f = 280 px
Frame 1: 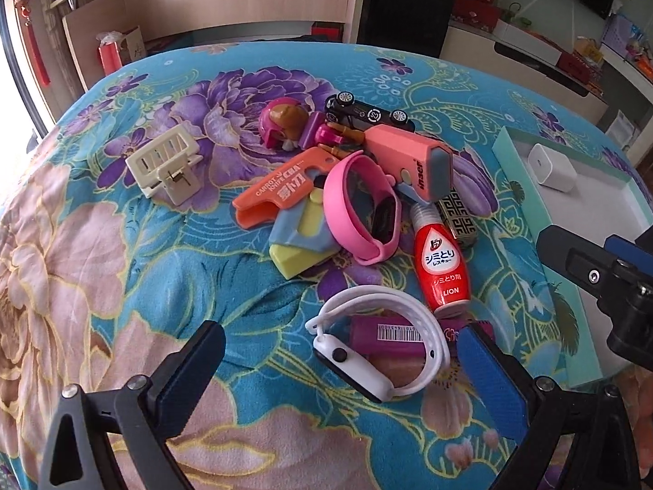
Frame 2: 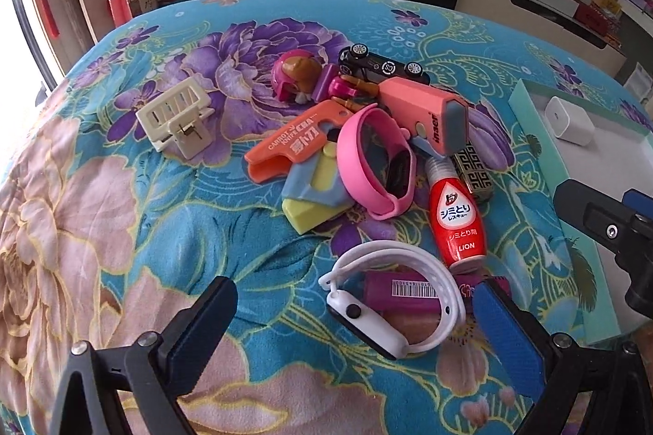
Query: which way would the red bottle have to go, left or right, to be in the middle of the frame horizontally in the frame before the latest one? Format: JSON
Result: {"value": "left"}
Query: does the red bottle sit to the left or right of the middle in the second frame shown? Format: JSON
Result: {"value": "right"}
